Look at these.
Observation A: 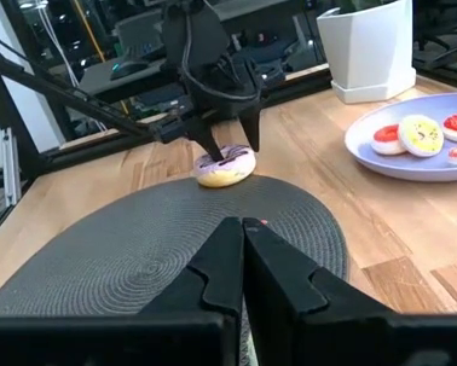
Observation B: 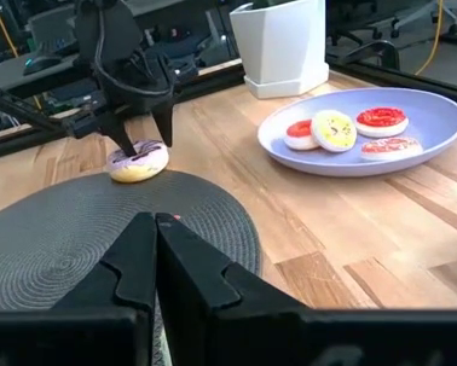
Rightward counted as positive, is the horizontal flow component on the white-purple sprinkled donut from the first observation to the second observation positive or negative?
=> negative
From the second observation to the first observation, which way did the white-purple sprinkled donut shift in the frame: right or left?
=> right
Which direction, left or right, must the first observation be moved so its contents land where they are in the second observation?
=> left
